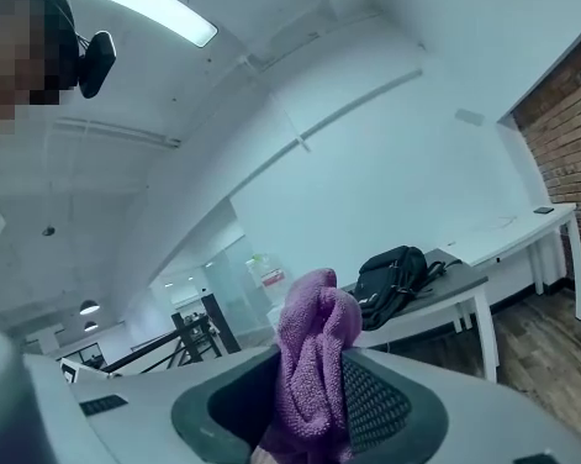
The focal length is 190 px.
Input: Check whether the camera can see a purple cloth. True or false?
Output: True
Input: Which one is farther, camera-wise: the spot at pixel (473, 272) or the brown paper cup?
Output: I don't see the brown paper cup anywhere in the frame.
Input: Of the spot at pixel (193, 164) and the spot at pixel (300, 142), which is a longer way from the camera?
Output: The spot at pixel (193, 164)
